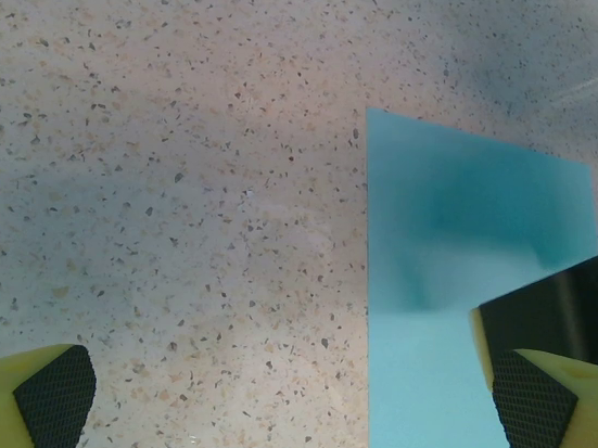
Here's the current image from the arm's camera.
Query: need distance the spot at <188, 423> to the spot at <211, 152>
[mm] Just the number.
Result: 110
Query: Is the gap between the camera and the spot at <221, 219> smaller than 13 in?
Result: yes
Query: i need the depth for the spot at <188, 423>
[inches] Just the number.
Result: 6.3
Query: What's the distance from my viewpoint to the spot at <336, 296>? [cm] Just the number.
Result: 19.8
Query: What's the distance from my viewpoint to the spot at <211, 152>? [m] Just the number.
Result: 0.183
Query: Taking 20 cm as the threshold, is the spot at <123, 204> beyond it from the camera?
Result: no
